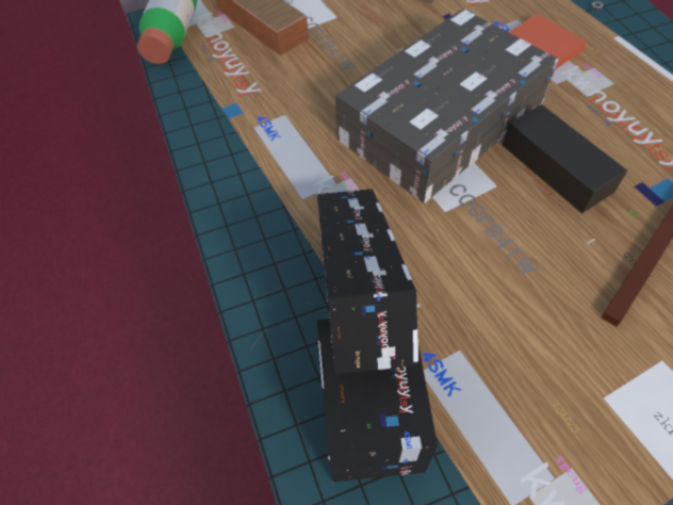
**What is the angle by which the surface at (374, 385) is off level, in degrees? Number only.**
0

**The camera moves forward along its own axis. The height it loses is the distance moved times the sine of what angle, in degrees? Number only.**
57

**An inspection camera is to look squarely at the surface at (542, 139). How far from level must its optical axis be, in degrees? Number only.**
90

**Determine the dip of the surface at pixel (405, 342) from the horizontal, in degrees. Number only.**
56

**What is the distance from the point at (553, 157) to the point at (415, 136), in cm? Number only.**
10.9

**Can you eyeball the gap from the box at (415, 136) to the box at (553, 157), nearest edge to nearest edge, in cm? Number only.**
0.5

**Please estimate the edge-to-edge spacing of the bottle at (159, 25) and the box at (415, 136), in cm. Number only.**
18.6

